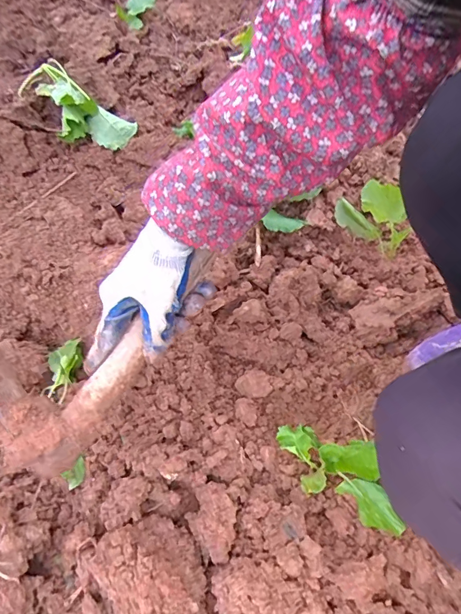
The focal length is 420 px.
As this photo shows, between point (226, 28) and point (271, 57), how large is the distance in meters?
0.907

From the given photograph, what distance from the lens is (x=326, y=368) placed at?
0.552m

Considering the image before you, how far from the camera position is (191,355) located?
0.527 m

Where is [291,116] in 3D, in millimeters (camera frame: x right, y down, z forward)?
(45, -142, 314)

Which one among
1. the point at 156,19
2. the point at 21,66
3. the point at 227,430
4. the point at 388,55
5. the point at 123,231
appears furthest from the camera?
the point at 156,19

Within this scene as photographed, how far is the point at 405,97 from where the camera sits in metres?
0.313

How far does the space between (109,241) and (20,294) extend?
156 millimetres

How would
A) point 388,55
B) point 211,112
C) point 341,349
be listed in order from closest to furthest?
1. point 388,55
2. point 211,112
3. point 341,349

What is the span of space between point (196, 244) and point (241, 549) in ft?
1.055

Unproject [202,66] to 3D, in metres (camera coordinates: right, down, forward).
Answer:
(-0.065, -0.551, 0.966)

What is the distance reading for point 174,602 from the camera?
385 mm

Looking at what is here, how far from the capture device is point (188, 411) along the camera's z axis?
0.500m

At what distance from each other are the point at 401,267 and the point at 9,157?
655 millimetres

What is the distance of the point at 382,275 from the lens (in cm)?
63.0

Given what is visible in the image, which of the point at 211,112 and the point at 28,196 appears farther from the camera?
the point at 28,196

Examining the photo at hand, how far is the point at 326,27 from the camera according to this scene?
0.281 m

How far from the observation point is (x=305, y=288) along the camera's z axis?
0.575m

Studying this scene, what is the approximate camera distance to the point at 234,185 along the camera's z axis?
33.3cm

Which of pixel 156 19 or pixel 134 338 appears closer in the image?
pixel 134 338

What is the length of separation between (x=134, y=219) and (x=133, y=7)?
711 mm

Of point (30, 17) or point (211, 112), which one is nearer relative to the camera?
point (211, 112)

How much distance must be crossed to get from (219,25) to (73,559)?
114.6 cm

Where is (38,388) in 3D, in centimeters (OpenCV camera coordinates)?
(-27.5, 11.7, 60.4)
